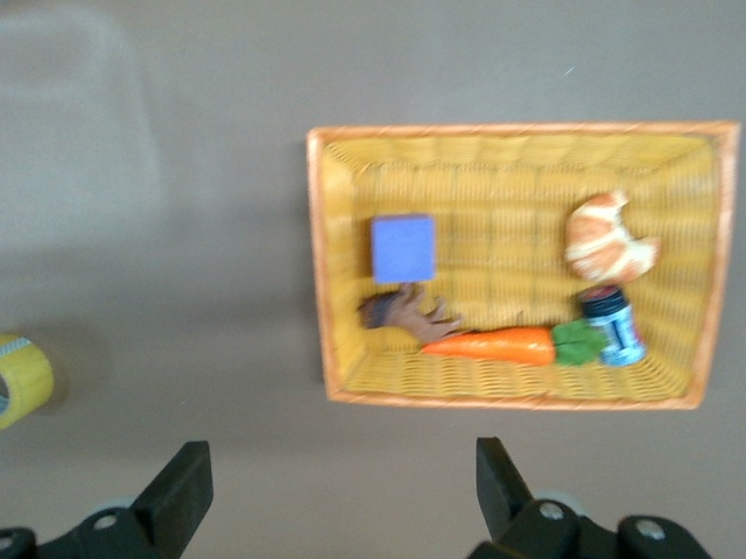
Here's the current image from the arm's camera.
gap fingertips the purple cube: 29.7 cm
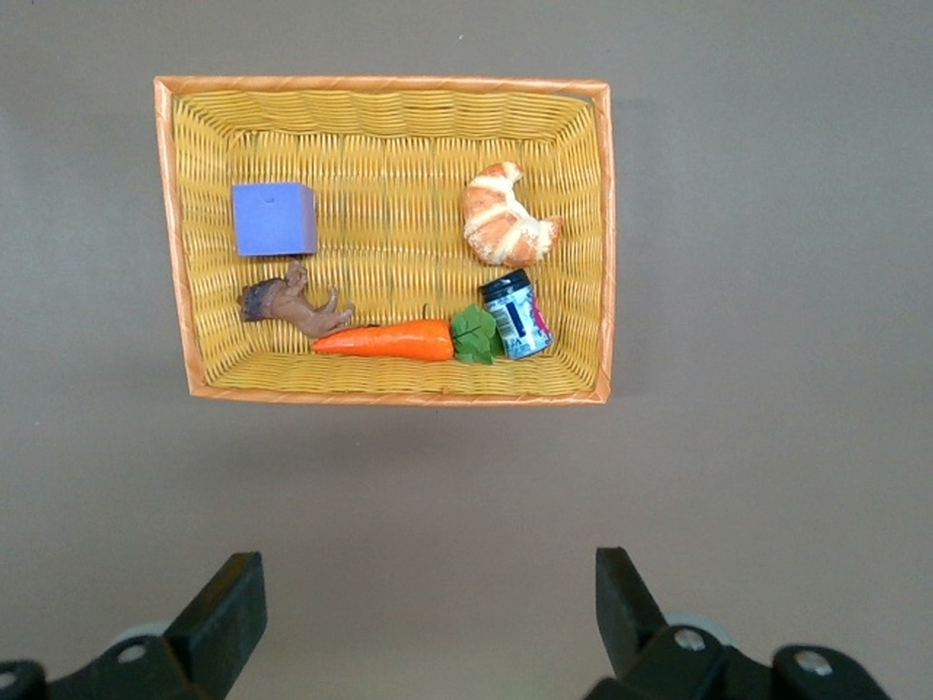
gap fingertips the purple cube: 41.2 cm
